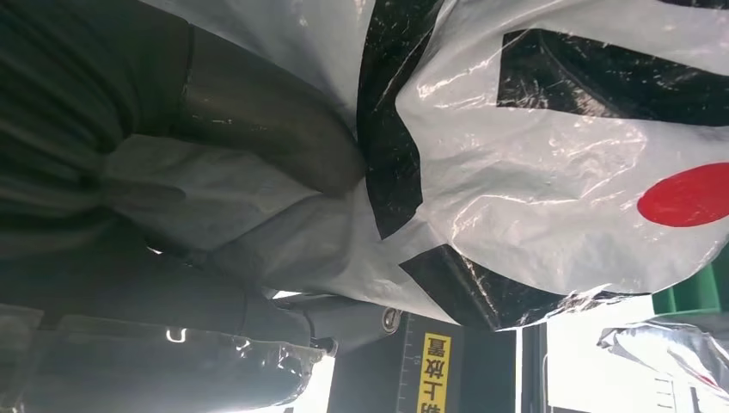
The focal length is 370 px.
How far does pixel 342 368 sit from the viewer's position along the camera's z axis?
0.268 meters

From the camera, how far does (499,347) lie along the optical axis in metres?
0.280
